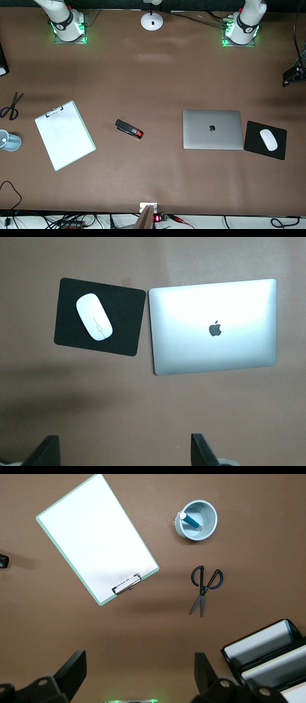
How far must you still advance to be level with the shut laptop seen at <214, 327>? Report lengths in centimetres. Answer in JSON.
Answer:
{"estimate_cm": 38.4}
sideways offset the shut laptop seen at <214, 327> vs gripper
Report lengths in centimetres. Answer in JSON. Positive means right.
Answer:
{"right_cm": 18.7}
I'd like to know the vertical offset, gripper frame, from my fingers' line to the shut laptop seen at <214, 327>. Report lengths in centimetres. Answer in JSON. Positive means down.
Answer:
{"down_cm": -9.7}
